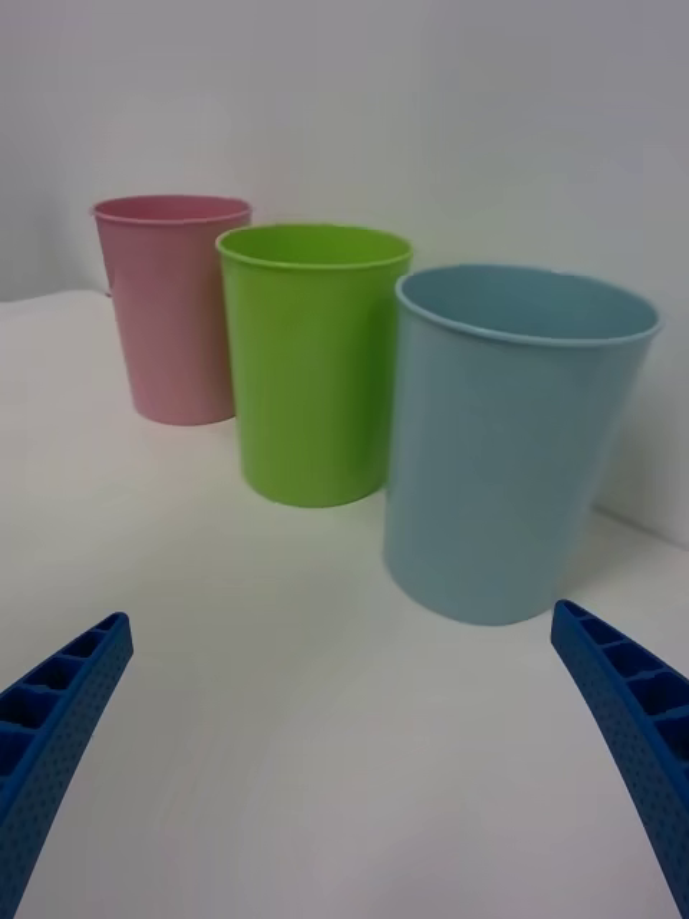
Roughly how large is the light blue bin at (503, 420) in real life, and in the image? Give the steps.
Actual span ≈ 26.1 cm
Opposite edges: (513, 621), (530, 269)
Span in pixels = √((530 − 513)² + (621 − 269)²) = 352 px
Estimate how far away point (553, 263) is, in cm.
47.9
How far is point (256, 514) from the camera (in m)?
0.513
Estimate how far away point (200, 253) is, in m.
0.545
